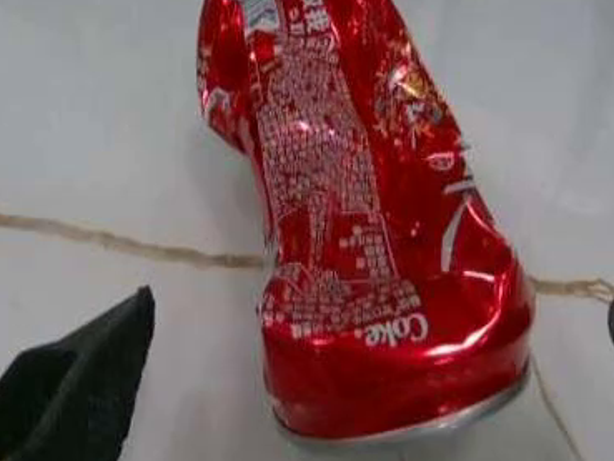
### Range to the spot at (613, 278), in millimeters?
141 millimeters

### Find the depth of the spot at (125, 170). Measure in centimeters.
17.0 centimeters

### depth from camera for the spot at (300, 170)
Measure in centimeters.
12.3 centimeters

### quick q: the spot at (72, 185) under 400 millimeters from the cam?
Yes

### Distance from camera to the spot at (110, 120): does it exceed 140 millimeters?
Yes

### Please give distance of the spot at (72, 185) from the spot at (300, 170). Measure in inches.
3.2 inches

